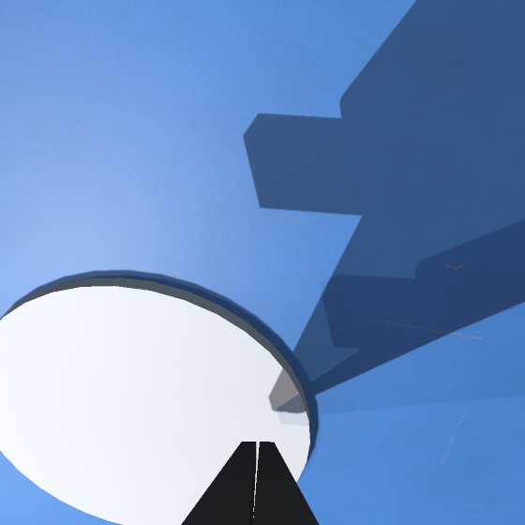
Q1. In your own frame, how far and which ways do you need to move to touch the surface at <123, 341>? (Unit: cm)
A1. left 3.6, then up 2.8, then forward 0.6

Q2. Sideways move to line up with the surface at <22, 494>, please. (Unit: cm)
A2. left 8.5

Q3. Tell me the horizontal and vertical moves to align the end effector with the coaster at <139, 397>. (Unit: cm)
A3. left 3.4, then up 0.9

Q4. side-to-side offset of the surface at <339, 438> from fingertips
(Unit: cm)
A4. right 2.4

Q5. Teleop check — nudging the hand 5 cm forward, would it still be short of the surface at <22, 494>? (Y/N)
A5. N.

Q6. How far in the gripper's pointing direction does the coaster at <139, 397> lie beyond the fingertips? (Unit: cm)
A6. 1.1

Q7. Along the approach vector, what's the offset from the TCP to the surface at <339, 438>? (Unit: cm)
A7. 1.5

